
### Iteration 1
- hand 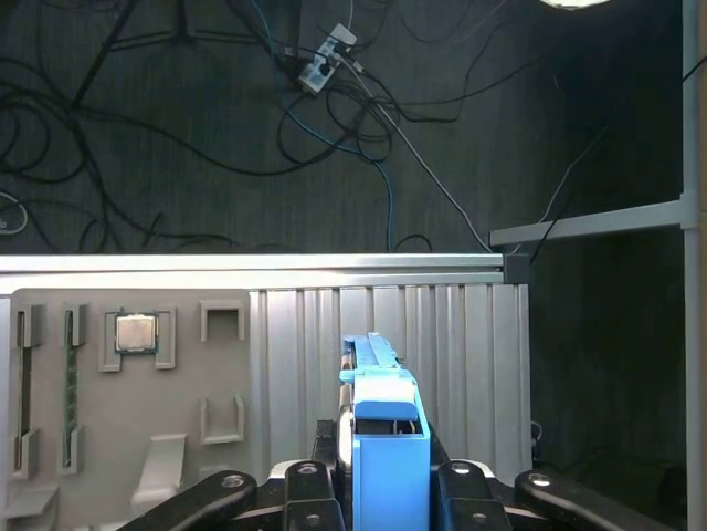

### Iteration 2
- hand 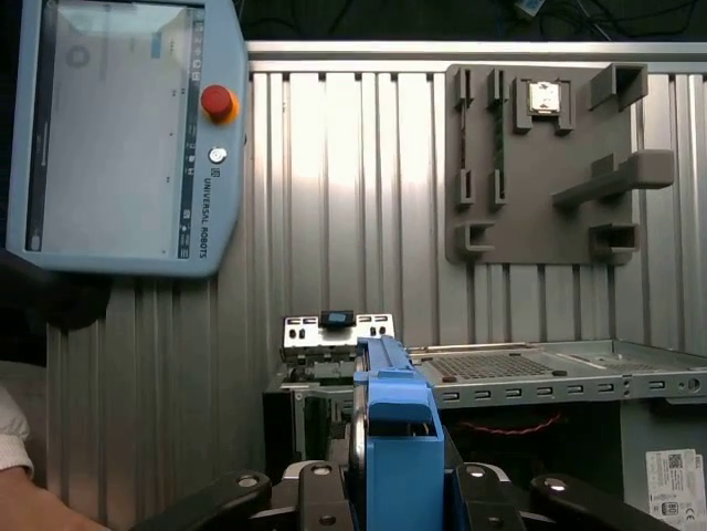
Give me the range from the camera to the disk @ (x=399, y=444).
0.11 m
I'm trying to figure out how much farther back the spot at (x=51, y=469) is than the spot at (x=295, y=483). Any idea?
0.35 m
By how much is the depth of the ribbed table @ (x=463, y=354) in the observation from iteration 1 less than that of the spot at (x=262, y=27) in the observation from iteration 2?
0.79 m
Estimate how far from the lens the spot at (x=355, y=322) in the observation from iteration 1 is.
0.48 m
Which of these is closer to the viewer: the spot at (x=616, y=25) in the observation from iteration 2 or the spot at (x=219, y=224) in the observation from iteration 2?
the spot at (x=219, y=224) in the observation from iteration 2
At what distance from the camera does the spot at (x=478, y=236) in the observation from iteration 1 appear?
1.43 m
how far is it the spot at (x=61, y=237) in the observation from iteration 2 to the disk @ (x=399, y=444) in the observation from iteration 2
0.45 m
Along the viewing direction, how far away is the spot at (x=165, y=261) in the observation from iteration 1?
0.42 m
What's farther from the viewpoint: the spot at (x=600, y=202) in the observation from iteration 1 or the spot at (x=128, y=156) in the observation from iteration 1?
the spot at (x=600, y=202) in the observation from iteration 1
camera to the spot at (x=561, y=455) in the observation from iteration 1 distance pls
1.55 m
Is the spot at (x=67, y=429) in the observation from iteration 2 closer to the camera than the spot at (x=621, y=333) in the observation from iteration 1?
yes
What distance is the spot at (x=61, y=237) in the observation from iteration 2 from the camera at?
0.43 m
